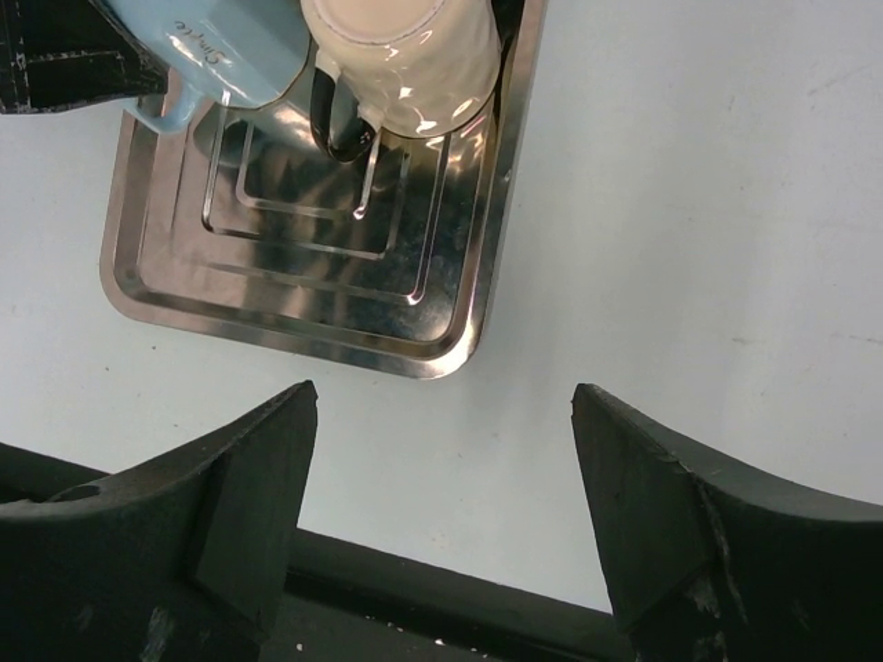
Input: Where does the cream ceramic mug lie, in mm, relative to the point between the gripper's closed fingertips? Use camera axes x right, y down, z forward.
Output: (-12, -140, 92)
